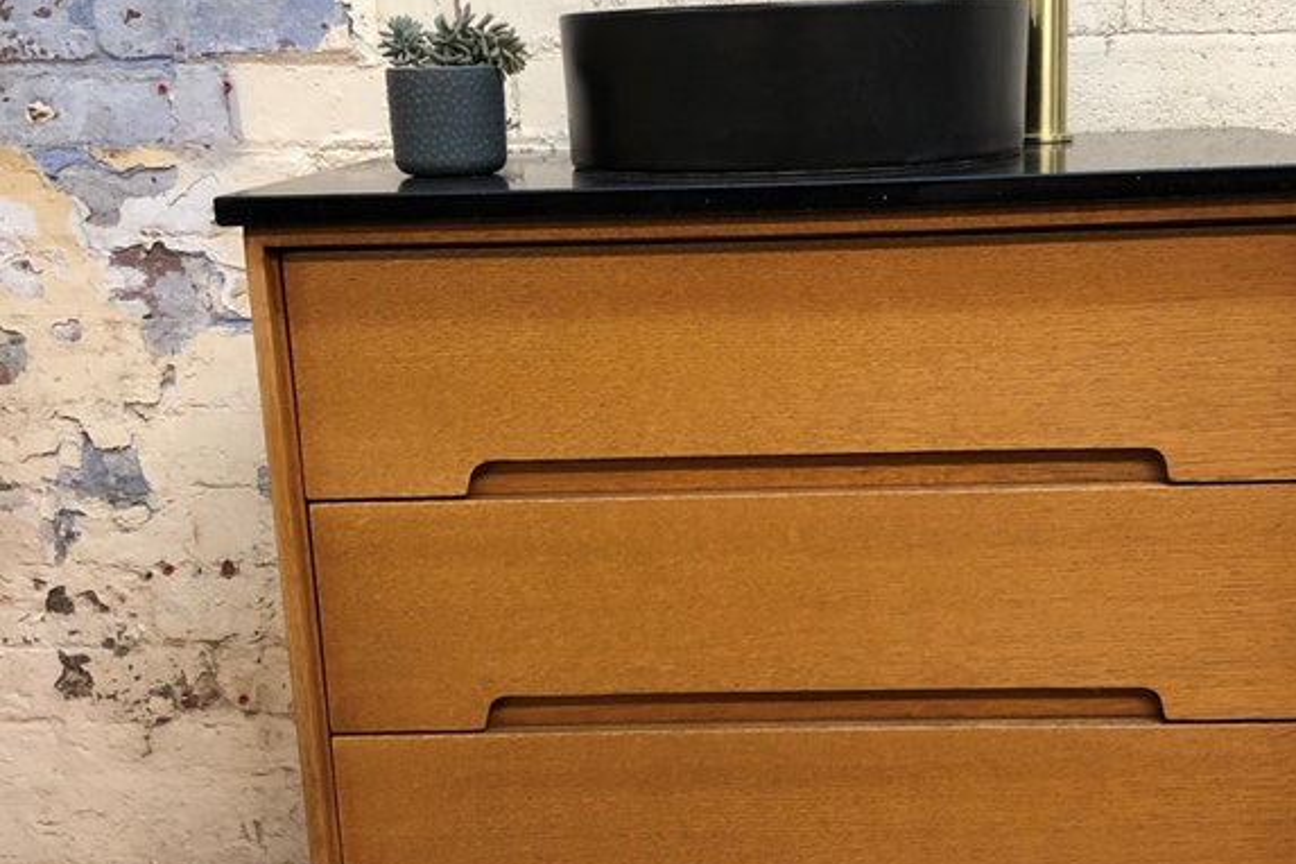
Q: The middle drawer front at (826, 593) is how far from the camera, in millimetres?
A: 1698 millimetres from the camera.
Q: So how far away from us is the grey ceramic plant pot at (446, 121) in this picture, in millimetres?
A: About 1730 millimetres.
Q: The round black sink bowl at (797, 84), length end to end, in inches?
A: Estimated 13.5 inches.
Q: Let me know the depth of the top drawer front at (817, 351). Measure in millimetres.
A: I'd estimate 1653 millimetres.
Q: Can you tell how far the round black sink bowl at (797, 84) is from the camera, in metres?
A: Around 1.657 metres.
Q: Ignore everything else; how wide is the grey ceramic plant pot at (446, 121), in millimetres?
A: Somewhere near 99 millimetres.
